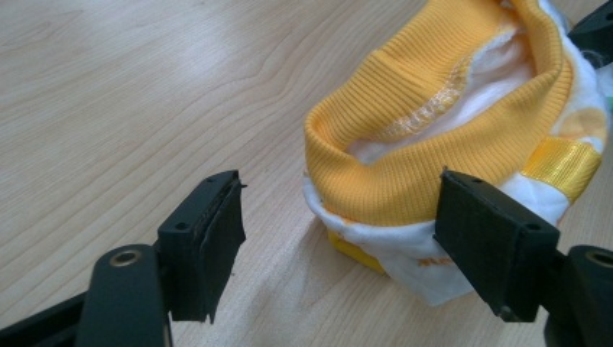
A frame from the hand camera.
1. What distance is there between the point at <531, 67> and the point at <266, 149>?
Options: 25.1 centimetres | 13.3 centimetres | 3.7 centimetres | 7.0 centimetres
13.3 centimetres
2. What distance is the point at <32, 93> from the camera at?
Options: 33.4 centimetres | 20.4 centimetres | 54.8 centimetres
20.4 centimetres
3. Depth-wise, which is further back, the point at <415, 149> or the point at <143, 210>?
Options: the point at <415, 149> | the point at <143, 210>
the point at <143, 210>
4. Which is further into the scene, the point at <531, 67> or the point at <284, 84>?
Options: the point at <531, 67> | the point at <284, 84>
the point at <284, 84>
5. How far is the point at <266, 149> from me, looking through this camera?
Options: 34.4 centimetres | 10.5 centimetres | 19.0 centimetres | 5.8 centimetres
19.0 centimetres
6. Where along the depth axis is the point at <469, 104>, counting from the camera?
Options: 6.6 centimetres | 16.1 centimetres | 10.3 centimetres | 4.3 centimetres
10.3 centimetres
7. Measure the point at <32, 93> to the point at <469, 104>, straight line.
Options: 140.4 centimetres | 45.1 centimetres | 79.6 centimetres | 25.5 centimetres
25.5 centimetres
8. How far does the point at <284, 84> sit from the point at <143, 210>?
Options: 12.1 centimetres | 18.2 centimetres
12.1 centimetres
